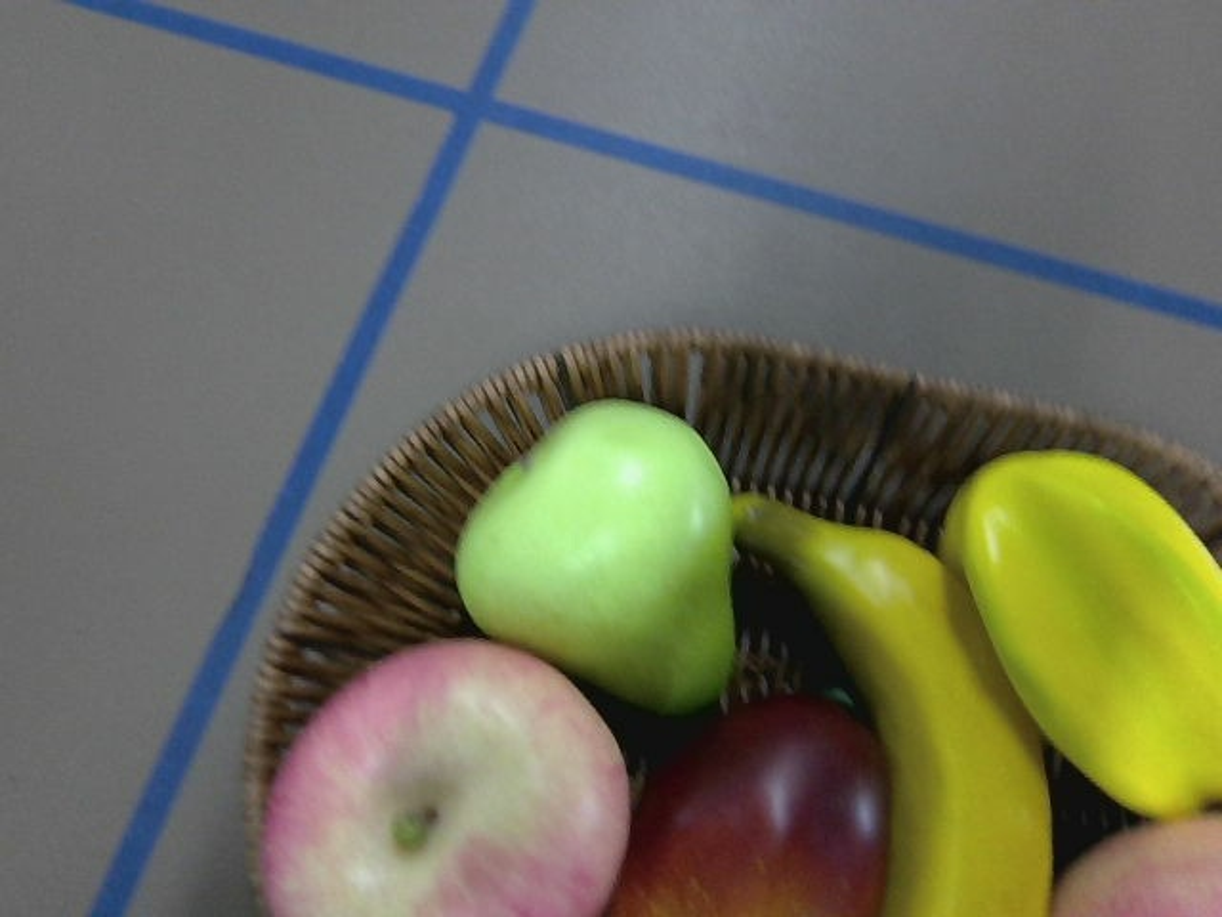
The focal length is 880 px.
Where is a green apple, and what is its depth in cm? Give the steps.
Position in the image: (592, 562)
Endpoints: (564, 667), (681, 420)
Size in the image = sqrt((681 - 564)^2 + (667 - 420)^2) = 273 px
True size: about 6.9 cm
Distance from the camera = focal length * true size / size in the image = 880 * 6.9 / 273 = 22.2 cm
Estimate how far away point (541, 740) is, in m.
0.183
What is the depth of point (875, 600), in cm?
21.3
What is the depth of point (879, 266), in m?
0.309
